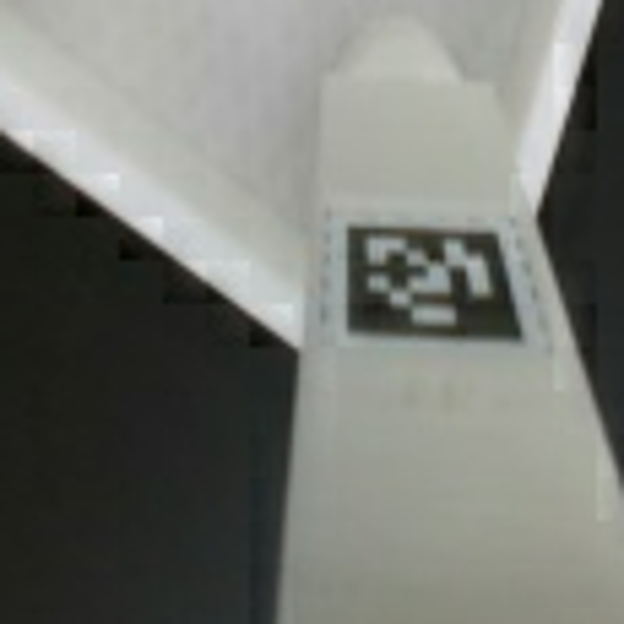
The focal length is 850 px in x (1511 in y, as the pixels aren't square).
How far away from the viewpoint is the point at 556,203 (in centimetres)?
19.6

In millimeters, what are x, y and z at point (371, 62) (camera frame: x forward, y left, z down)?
(184, -13, -30)

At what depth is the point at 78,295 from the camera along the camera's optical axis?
0.204 meters

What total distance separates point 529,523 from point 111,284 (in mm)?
143

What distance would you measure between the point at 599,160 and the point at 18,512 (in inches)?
5.73

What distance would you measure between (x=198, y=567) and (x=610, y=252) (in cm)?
10.9

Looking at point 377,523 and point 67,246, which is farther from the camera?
point 67,246

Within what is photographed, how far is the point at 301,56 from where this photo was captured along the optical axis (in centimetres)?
18.9

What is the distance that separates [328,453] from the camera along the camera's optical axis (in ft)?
0.272

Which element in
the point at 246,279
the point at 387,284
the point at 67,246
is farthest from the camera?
the point at 67,246

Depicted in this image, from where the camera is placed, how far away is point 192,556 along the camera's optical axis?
21.4cm

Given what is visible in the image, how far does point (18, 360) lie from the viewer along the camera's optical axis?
207mm

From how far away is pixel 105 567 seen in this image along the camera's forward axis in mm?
215

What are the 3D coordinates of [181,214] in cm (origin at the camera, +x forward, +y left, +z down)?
(17.9, 2.7, -1.1)

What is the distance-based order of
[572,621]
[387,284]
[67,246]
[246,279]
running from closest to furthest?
[572,621] < [387,284] < [246,279] < [67,246]

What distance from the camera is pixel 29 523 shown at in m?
0.214

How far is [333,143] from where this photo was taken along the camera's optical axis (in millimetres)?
134

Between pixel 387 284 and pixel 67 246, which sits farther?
pixel 67 246

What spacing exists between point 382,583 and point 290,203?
12.7 centimetres

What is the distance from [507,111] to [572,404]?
0.104 meters

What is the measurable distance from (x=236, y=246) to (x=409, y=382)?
9.2 cm

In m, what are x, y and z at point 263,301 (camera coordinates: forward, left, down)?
(0.177, 0.010, -0.001)
